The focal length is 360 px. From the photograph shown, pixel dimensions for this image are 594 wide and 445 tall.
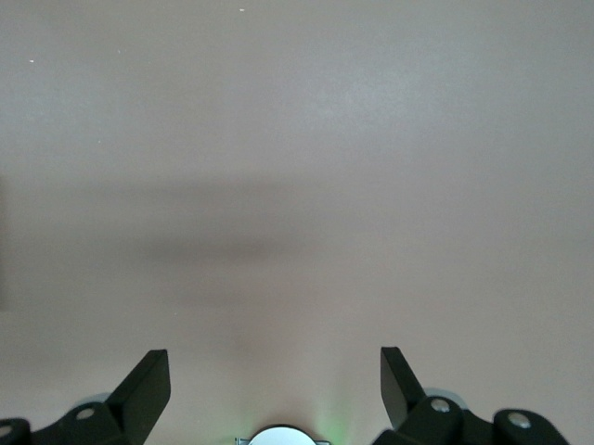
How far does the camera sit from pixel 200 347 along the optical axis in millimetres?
669

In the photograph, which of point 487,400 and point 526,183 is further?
point 487,400

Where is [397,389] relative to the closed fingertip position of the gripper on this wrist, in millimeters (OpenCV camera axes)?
(45, -3, -41)

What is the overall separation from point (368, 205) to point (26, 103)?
1.892 feet

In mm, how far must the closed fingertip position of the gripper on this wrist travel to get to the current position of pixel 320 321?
500

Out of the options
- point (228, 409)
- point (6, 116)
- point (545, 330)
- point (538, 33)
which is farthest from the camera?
point (228, 409)

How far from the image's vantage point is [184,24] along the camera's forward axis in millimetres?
538

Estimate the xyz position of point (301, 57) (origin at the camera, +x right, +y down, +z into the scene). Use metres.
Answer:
(0.003, -0.254, 0.543)

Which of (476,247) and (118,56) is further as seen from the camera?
(476,247)

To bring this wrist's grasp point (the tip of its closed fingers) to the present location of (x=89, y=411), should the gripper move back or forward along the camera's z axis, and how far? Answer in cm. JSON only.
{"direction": "back", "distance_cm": 5.9}

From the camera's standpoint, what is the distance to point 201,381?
0.688m

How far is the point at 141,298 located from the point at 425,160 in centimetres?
54.9

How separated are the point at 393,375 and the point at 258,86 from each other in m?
0.515

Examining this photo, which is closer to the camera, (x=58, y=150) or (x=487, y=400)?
(x=58, y=150)

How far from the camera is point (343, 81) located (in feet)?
1.803

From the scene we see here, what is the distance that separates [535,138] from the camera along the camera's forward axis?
1.837 feet

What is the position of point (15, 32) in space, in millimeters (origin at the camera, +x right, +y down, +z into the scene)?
(-436, -294, 548)

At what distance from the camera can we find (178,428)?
0.718m

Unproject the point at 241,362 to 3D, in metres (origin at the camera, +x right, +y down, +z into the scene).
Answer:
(-0.108, 0.262, 0.674)

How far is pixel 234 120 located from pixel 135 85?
16.5 centimetres

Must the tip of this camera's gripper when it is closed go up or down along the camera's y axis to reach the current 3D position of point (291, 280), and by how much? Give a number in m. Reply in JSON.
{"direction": "down", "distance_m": 0.039}

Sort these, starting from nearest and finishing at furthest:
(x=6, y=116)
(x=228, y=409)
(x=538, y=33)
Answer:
(x=538, y=33)
(x=6, y=116)
(x=228, y=409)

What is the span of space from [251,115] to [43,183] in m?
0.375

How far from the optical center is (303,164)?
0.582 m

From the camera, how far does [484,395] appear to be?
674mm

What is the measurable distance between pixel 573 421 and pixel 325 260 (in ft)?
1.887

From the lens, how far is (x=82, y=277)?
644 millimetres
